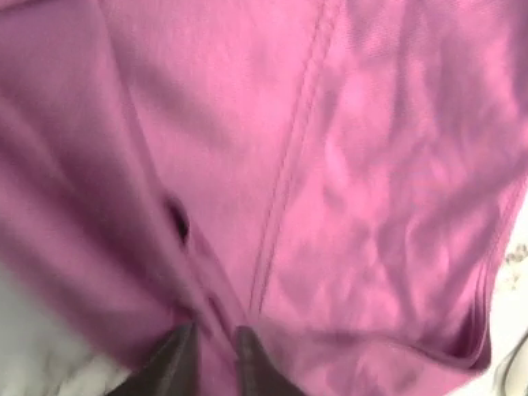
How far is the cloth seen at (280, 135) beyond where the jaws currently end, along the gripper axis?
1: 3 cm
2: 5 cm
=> 2
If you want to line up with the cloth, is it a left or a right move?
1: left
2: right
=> 2
